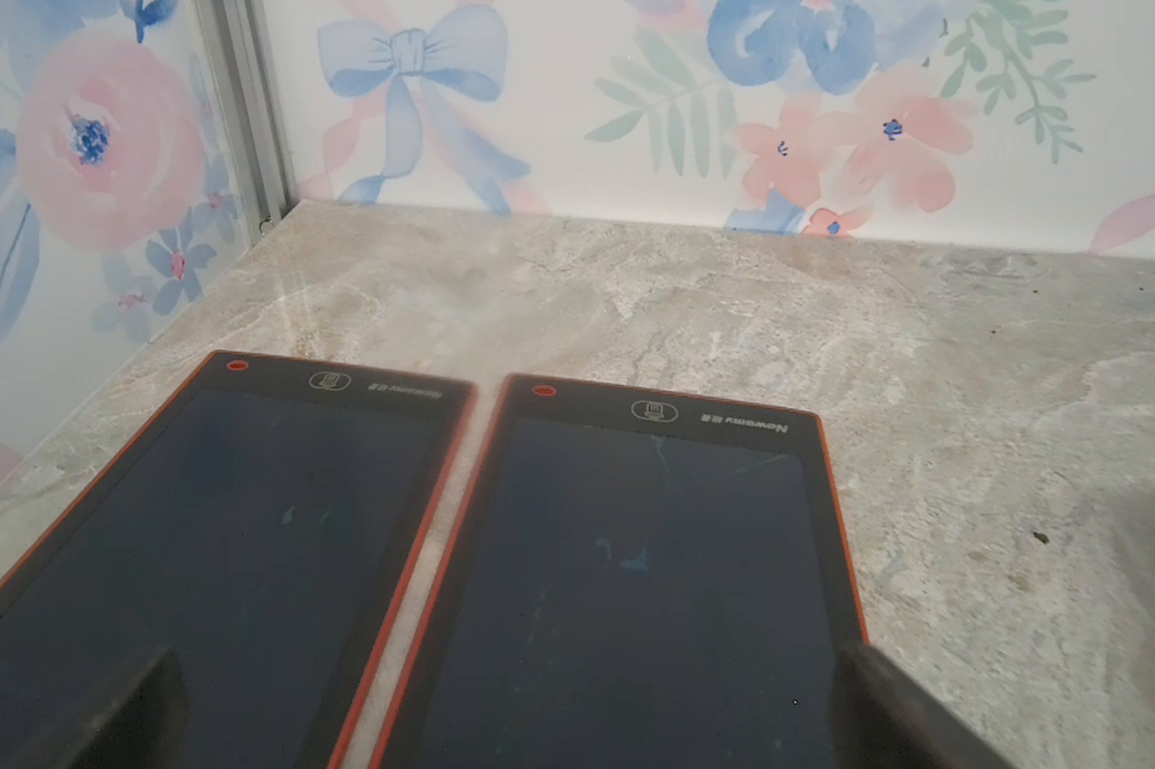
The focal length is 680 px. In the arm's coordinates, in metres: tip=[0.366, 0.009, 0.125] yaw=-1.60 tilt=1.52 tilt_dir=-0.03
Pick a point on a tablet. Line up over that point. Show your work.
Tablet: pixel (607, 739)
Going straight down, the gripper lands: below the picture
Gap right in the picture ≈ 0.024 m
Gap up in the picture ≈ 0.052 m
Picture right, in the arm's axes = (cos(yaw), sin(yaw)) = (cos(-1.60), sin(-1.60)) = (-0.029, -1.000)
Picture up, in the arm's axes = (-sin(yaw), cos(yaw)) = (1.000, -0.029)
Move = gap right × picture right + gap up × picture up = 0.024 × (-0.029, -1.000) + 0.052 × (1.000, -0.029) = (0.051, -0.026) m
New position = tip + move = (0.366, 0.009) + (0.051, -0.026) = (0.417, -0.017) m
Length of the move = √(0.051² + (-0.026)²) = 0.057 m
Lined up already (within 0.02 m)? 0.057 ≥ 0.02, so no
